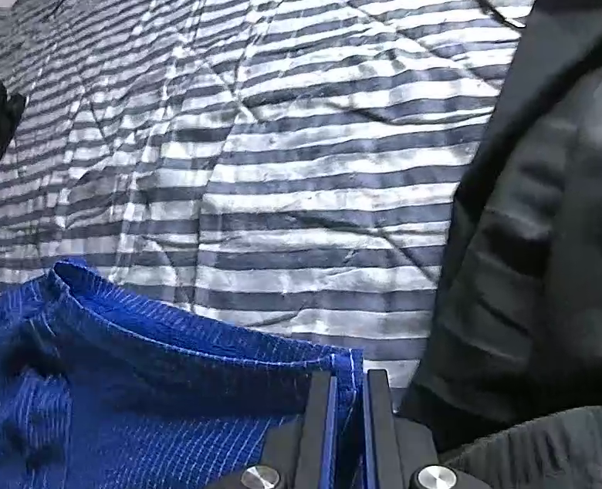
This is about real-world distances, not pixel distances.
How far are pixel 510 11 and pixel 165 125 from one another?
0.821 feet

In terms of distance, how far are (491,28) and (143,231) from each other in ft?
0.829

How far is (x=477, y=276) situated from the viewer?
0.165 m

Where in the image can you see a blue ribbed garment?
(99, 406)

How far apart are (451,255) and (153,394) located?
0.131m

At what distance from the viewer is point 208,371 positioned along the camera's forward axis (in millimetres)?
157

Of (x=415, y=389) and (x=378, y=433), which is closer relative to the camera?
(x=378, y=433)

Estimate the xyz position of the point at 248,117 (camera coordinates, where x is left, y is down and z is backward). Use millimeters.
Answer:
(35, -82, -301)

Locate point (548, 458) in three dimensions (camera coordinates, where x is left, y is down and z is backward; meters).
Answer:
(-0.064, 0.056, -0.103)

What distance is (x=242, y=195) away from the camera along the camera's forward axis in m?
0.274

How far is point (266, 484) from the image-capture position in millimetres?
73

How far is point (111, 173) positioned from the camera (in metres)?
0.340

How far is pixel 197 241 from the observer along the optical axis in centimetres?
27.7

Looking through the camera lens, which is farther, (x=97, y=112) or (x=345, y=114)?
(x=97, y=112)

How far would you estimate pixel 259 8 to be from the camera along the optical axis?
0.353 m

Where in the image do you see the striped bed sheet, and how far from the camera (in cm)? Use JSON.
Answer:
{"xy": [269, 113], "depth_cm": 29.3}

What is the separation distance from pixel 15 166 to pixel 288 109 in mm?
331

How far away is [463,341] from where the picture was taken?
16.2 cm
